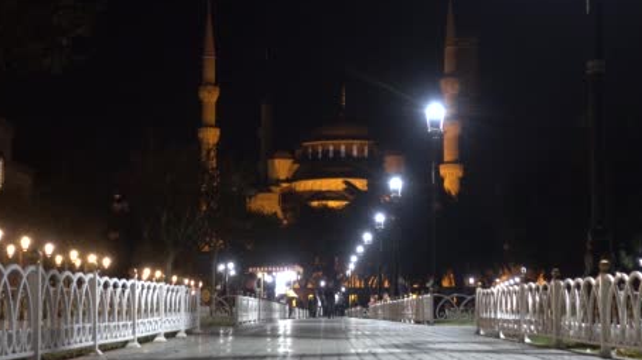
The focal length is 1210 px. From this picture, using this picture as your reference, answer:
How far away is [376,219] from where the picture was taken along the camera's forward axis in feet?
204

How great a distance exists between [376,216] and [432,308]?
90.4 feet

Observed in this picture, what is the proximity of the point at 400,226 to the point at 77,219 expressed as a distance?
66.7 feet

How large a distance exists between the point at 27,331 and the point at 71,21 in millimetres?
8793

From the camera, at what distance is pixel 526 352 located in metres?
15.2

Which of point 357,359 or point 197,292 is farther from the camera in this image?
point 197,292

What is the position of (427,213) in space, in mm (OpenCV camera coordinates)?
(5908, 1878, 66896)

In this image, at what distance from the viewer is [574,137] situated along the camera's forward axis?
194 ft

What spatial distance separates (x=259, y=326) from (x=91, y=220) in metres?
18.2

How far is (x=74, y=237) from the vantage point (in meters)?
50.9

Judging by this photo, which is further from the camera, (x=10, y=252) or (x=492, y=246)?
(x=492, y=246)

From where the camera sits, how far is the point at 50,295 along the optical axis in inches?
519

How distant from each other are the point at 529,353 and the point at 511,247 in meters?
47.1

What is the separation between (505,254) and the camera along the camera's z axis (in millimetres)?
64230

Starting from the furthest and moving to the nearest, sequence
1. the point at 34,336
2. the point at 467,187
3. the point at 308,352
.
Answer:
the point at 467,187, the point at 308,352, the point at 34,336

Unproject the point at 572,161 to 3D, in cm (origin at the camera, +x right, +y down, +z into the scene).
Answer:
(1225, -90, 5895)

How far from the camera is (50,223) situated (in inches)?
1902

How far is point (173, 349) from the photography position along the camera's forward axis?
55.6ft

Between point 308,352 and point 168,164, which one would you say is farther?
point 168,164

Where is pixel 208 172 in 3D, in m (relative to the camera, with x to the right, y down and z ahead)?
(-4.36, -0.27, 46.88)

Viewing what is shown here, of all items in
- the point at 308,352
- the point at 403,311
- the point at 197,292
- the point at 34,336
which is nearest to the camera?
the point at 34,336

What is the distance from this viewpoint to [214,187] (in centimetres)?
4642

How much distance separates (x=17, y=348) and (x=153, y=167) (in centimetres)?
3387
